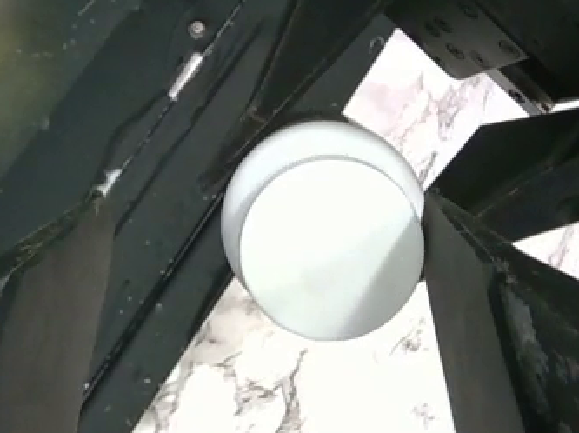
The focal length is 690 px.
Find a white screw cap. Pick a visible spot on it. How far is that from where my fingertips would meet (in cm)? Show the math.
Where the fingertips would meet: pixel (263, 219), depth: about 14.9 cm
White screw cap: pixel (324, 202), depth: about 13.9 cm
Forward = object depth - fingertip depth = 13.9 - 14.9 = -1.0 cm
Right of the fingertips: about 1.3 cm
Down from the fingertips: about -0.5 cm
Total distance = sqrt(forward^2 + right^2 + down^2) = sqrt((-1.0)^2 + 1.3^2 + (-0.5)^2) = 1.7 cm
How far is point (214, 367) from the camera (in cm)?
41.2
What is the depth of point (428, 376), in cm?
41.2
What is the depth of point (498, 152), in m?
0.190
